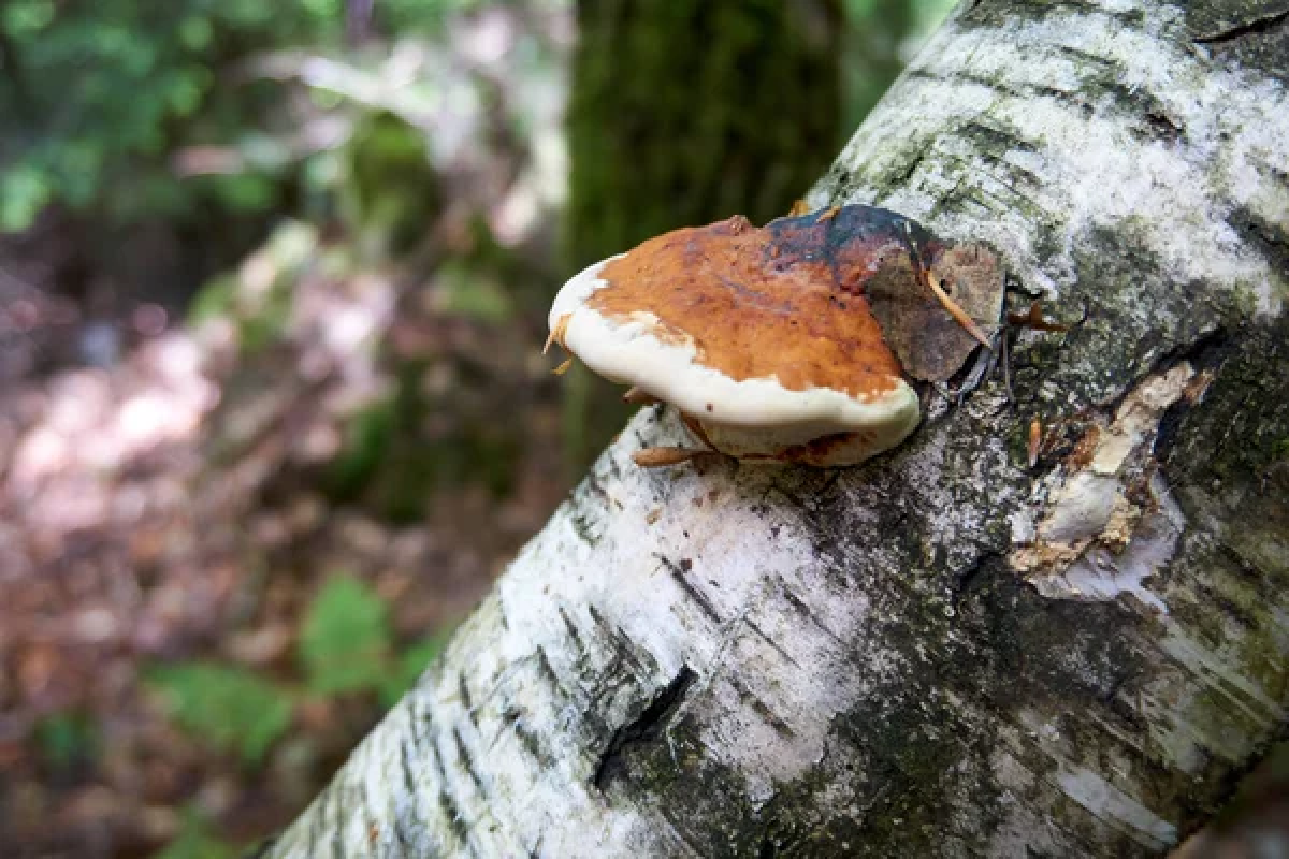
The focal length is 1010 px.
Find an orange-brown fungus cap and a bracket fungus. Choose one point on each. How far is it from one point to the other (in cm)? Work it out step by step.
Orange-brown fungus cap: at (772, 297), depth ≈ 24.7 cm
Bracket fungus: at (785, 331), depth ≈ 23.8 cm
Gap across the image ≈ 0.9 cm
Depth gap = 24.7 - 23.8 = 0.9 cm
Straight-line distance = √(gap across the image² + depth gap²) = √(0.9² + 0.9²) = 1.3 cm
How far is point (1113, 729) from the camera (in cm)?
23.1
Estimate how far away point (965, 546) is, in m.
0.23
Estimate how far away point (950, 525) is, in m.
0.23
